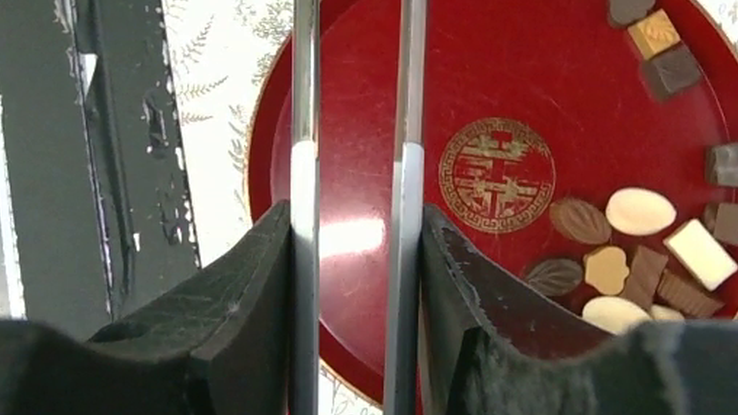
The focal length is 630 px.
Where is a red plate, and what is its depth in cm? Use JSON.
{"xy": [536, 83], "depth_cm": 38.8}
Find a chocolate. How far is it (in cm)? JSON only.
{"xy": [673, 68], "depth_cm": 36.7}
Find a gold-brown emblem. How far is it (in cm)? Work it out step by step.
Location: (497, 169)
Edge pixels: (440, 175), (554, 175)
Span in pixels = 554 - 440 = 114 px
Physical span ~ 6.9 cm
Distance from the camera = focal length * physical span / span in pixels = 630 * 6.9 / 114 = 38.1 cm
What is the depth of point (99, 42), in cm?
41.9
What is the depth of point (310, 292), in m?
0.12
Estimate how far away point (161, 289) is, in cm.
39.9
